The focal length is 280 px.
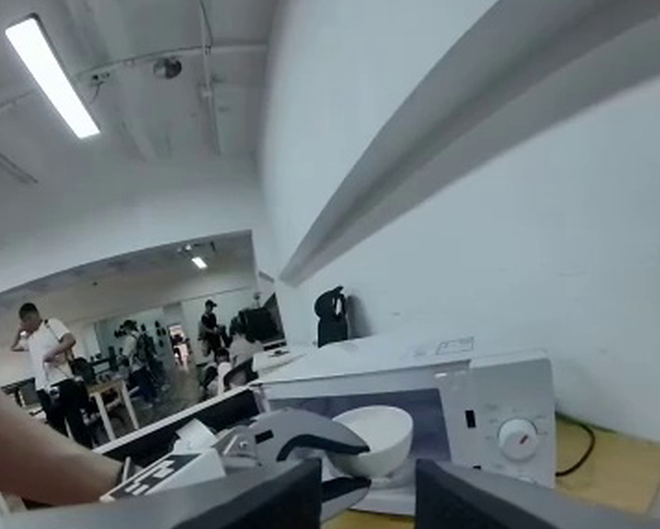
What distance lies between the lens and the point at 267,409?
0.429 meters

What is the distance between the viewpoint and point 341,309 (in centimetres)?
142.5

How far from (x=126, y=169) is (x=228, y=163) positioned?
124.9cm

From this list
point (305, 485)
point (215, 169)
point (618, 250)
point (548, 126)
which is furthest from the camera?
point (215, 169)

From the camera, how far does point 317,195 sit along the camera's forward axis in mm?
1329

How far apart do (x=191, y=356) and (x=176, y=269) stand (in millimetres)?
1514

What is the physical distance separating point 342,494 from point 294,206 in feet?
5.686

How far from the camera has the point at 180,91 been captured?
2.443 meters

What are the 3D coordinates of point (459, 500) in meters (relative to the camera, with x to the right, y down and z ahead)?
(0.039, 0.071, 0.060)

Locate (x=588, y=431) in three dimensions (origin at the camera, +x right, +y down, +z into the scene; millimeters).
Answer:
(496, 298, 337)

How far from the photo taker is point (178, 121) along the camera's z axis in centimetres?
284.5

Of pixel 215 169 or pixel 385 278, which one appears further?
pixel 215 169

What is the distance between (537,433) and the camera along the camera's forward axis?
201 millimetres

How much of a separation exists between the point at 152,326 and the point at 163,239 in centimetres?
224.2

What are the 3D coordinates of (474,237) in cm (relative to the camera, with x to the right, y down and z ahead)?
(36.9, -8.0, 67.5)

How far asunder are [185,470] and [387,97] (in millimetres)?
796

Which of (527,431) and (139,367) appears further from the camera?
(139,367)

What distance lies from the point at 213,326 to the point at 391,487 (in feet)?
13.611

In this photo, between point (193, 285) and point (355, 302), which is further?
point (193, 285)

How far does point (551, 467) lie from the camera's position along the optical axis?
0.188 metres

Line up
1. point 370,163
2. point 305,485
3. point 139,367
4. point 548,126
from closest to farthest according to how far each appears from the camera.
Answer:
point 305,485, point 548,126, point 370,163, point 139,367

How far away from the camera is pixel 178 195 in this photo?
10.588ft

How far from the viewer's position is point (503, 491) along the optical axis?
0.057 m
